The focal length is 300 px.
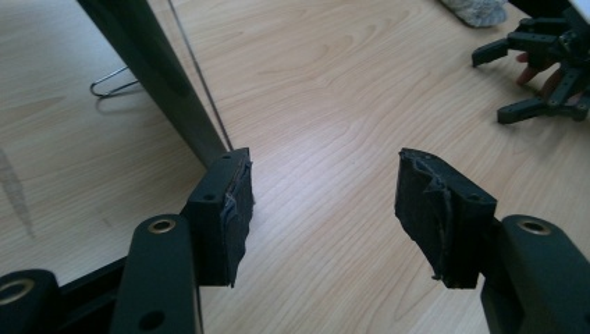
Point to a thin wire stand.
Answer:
[112,85]

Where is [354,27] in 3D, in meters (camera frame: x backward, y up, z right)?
(-0.374, 0.174, 0.074)

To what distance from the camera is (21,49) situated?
0.24 m

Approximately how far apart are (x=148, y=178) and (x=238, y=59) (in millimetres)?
150

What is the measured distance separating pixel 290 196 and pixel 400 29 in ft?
0.98

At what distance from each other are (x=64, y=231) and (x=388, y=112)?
0.28m

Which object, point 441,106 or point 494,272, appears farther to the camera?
point 441,106

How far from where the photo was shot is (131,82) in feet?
0.82

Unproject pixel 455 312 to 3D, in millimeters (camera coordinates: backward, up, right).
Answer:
(-214, -104, 115)

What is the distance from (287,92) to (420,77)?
17.1 cm

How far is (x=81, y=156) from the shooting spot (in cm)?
20.9

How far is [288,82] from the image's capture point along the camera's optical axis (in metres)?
0.29

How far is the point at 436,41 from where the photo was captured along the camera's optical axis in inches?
15.92

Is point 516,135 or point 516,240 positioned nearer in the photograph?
point 516,240

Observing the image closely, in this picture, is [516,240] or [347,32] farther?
[347,32]

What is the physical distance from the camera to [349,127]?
283mm

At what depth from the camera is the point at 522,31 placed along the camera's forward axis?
363 mm

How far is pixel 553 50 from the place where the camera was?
0.33 metres
